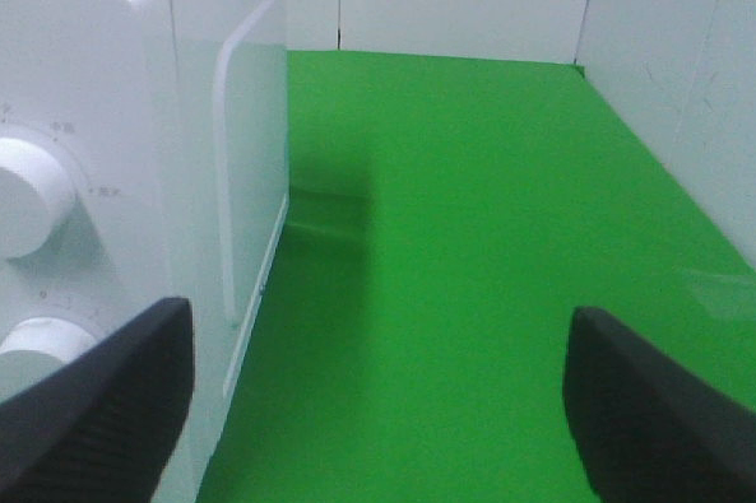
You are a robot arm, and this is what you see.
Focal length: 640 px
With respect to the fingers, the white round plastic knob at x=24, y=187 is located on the left.
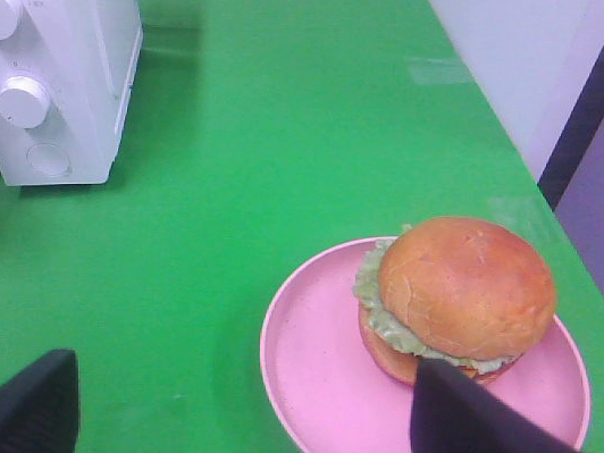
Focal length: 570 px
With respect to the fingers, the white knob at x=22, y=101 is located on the left.
